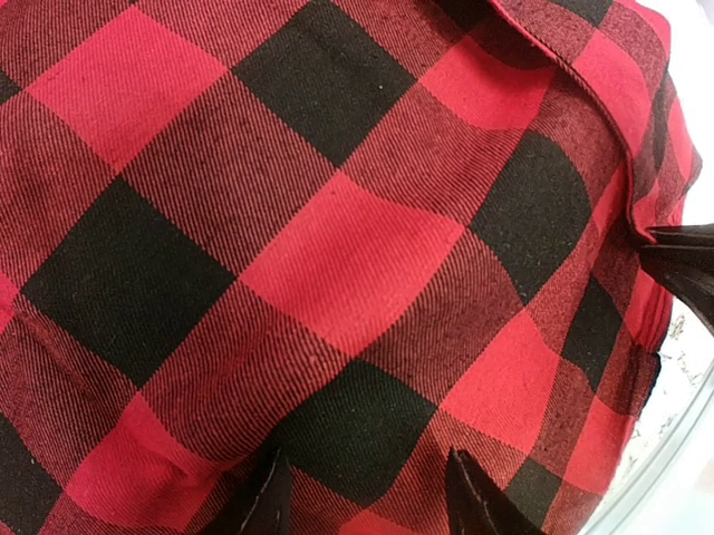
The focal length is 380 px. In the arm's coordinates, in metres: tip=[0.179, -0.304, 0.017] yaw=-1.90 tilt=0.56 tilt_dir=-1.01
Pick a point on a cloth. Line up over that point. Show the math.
Cloth: pixel (368, 503)
Spot straight below the gripper: (367, 470)
Error right in the image ≈ 0.000 m
Error up in the image ≈ -0.012 m
Image right, in the arm's axes = (cos(yaw), sin(yaw)) = (cos(-1.90), sin(-1.90)) = (-0.323, -0.946)
Image up, in the arm's axes = (-sin(yaw), cos(yaw)) = (0.946, -0.323)
Move = error right × image right + error up × image up = 0.000 × (-0.323, -0.946) + (-0.012) × (0.946, -0.323) = (-0.011, 0.004) m
Goal = tip + move = (0.179, -0.304) + (-0.011, 0.004) = (0.168, -0.300) m
Length of the move = √((-0.011)² + 0.004²) = 0.012 m
Lined up before moving (within 0.02 m)? 0.012 < 0.02, so yes
